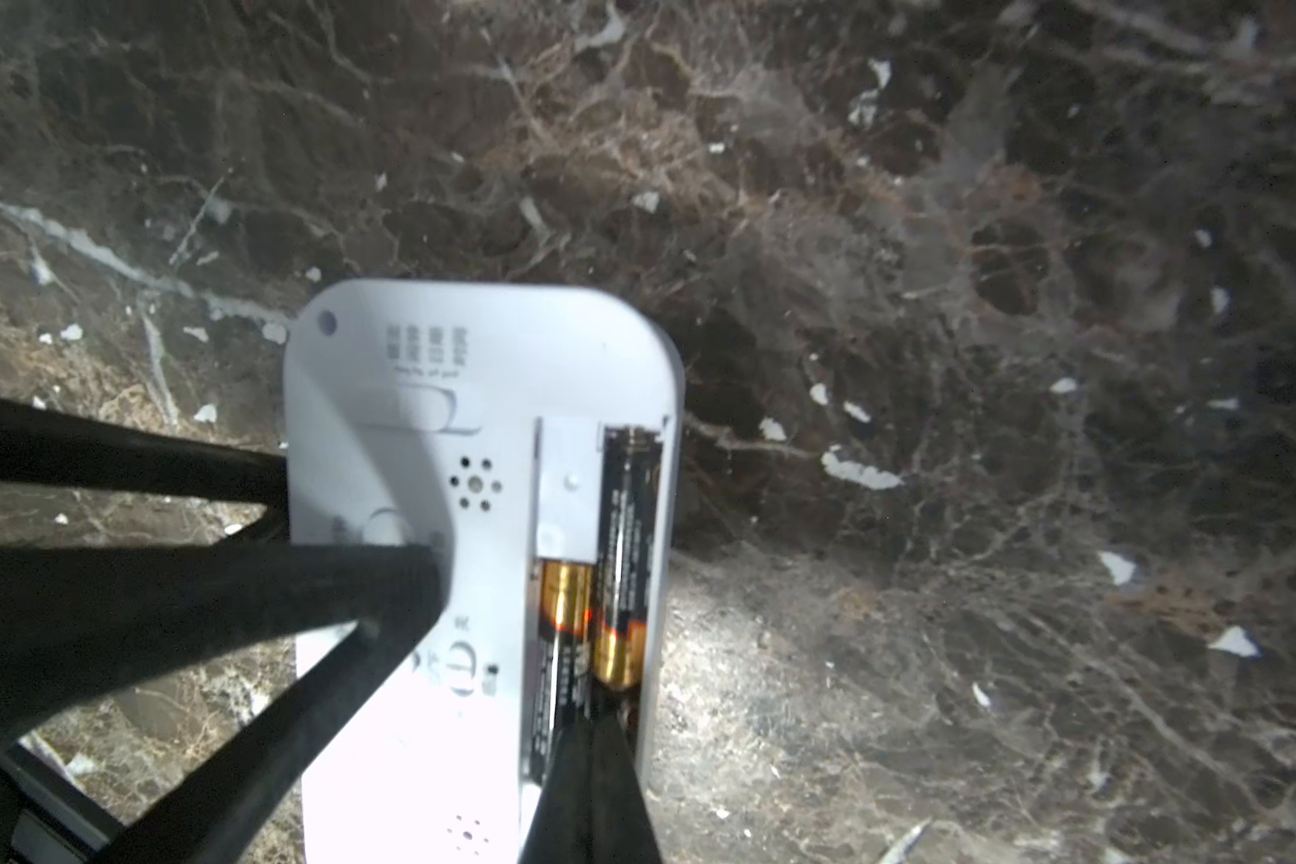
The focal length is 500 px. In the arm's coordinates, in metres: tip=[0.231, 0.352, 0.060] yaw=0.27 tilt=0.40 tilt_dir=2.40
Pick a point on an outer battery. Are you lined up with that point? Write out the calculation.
Outer battery: pixel (629, 527)
Where the gripper would land: (622, 632)
Error right in the picture: about 0.007 m
Error up in the picture: about 0.040 m
Picture right, in the arm's axes = (cos(yaw), sin(yaw)) = (cos(0.27), sin(0.27)) = (0.964, 0.267)
Picture up, in the arm's axes = (-sin(yaw), cos(yaw)) = (-0.267, 0.964)
Move = error right * picture right + error up * picture up = 0.007 * (0.964, 0.267) + 0.040 * (-0.267, 0.964) = (-0.004, 0.040) m
New position = tip + move = (0.231, 0.352) + (-0.004, 0.040) = (0.227, 0.392) m
Distance to move = sqrt((-0.004)^2 + 0.040^2) = 0.040 m
Lined up (within 0.02 m)? 0.040 >= 0.02, so no
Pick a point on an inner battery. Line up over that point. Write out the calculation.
Inner battery: pixel (563, 613)
Where the gripper would land: (622, 632)
Error right in the picture: about -0.005 m
Error up in the picture: about 0.023 m
Picture right, in the arm's axes = (cos(yaw), sin(yaw)) = (cos(0.27), sin(0.27)) = (0.964, 0.267)
Picture up, in the arm's axes = (-sin(yaw), cos(yaw)) = (-0.267, 0.964)
Move = error right * picture right + error up * picture up = -0.005 * (0.964, 0.267) + 0.023 * (-0.267, 0.964) = (-0.011, 0.021) m
New position = tip + move = (0.231, 0.352) + (-0.011, 0.021) = (0.220, 0.373) m
Distance to move = sqrt((-0.011)^2 + 0.021^2) = 0.024 m
Lined up before moving (within 0.02 m)? 0.024 >= 0.02, so no
